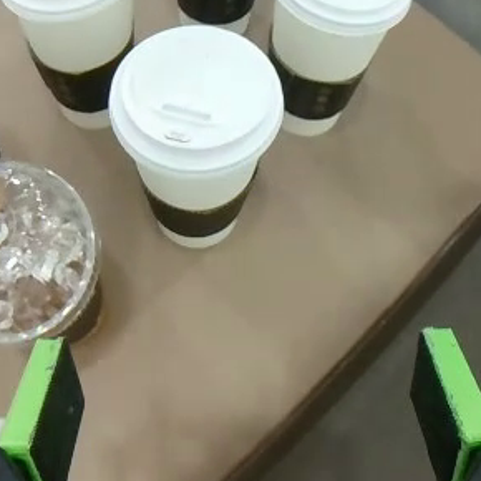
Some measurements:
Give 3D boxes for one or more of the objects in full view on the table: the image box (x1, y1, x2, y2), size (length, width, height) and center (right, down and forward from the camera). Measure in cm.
white paper coffee cup: [109, 27, 284, 247]; [8.4, 7.8, 16.7]; [-2.7, -4.5, 36.8] cm

